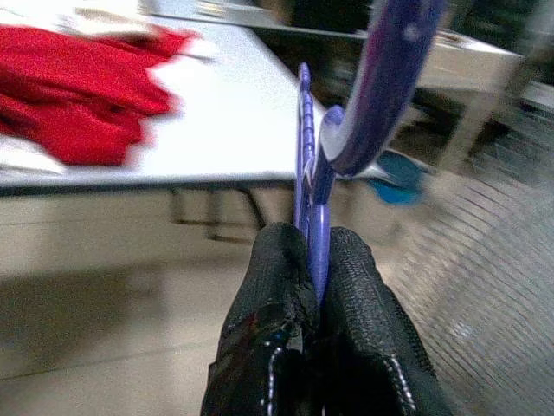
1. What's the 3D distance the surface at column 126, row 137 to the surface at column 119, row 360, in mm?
approx. 762 millimeters
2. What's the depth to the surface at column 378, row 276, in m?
approx. 0.071 meters
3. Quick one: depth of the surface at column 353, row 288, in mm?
approx. 65 millimeters
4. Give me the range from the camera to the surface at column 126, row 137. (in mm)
approx. 335 millimeters
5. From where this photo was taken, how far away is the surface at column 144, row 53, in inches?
approx. 20.8 inches
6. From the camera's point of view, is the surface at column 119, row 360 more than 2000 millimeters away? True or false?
false
